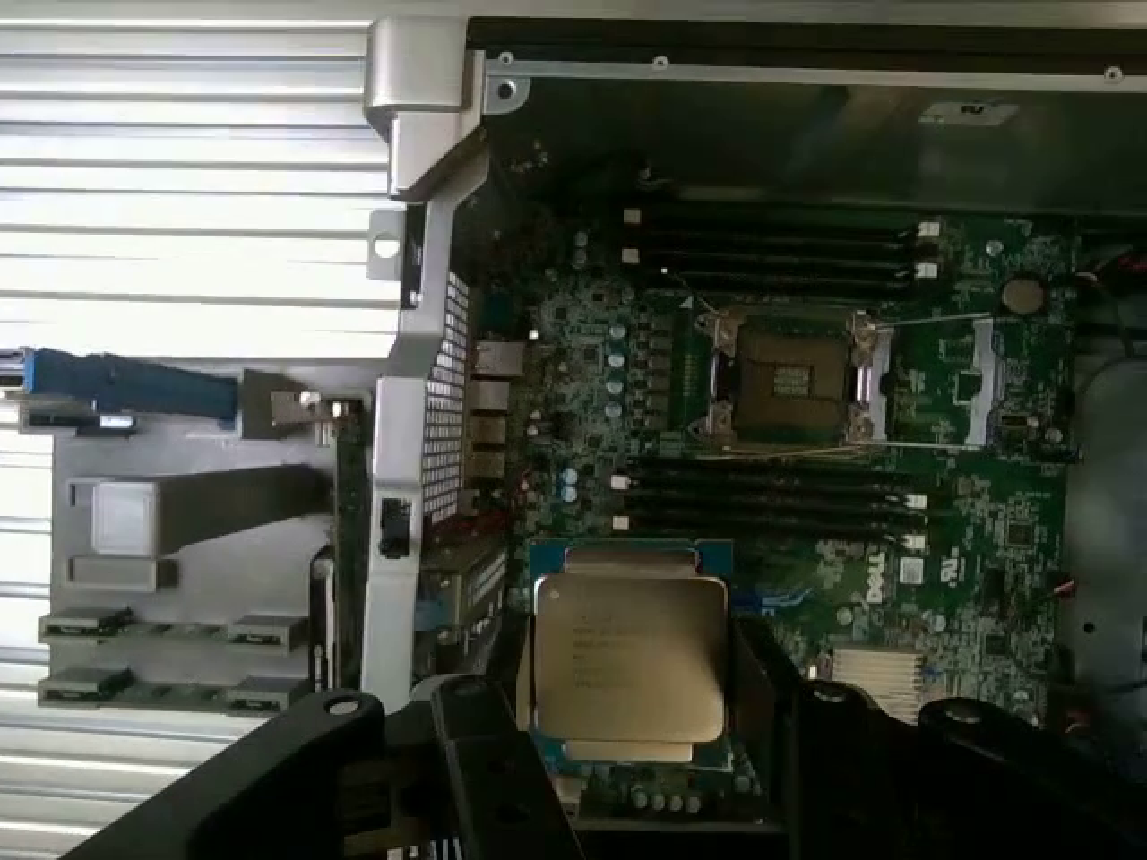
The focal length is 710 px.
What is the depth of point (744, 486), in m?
0.370
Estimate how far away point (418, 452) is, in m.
0.230
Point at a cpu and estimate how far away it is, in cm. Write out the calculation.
Location: (628, 658)
Edges: (617, 761), (636, 571)
Apparent size = sqrt((636 - 617)^2 + (761 - 571)^2) = 191 px
Real size ≈ 4.0 cm
Distance from the camera = focal length * real size / apparent size = 710 * 4.0 / 191 = 14.9 cm
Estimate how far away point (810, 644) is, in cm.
36.9
